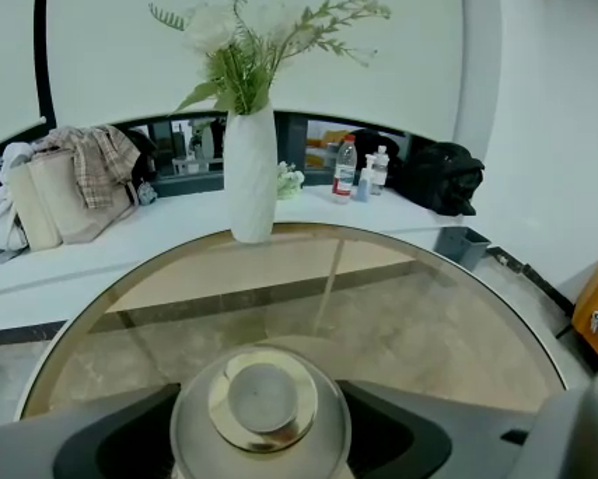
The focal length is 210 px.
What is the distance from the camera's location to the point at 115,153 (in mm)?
464

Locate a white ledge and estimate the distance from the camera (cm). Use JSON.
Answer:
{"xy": [94, 258], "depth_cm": 44.8}

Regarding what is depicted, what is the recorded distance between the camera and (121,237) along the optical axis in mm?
476

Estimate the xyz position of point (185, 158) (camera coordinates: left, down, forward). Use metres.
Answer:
(0.507, -0.395, 0.895)

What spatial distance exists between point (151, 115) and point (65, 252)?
0.495 meters

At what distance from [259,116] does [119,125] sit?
62.7 centimetres

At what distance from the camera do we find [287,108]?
70.7 centimetres

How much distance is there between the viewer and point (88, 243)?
0.424m

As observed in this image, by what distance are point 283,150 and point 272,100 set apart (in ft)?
0.655

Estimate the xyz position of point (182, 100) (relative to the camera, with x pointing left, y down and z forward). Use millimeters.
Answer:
(335, -452, 560)

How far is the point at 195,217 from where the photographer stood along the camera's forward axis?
59.7cm

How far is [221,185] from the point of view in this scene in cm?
83.0

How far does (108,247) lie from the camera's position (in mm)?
459

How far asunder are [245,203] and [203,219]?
0.364m

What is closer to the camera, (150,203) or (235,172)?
(235,172)

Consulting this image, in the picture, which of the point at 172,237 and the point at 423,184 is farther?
the point at 423,184

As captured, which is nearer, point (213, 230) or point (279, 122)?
point (213, 230)

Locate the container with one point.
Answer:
[261, 423]

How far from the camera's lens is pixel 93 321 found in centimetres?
12.3
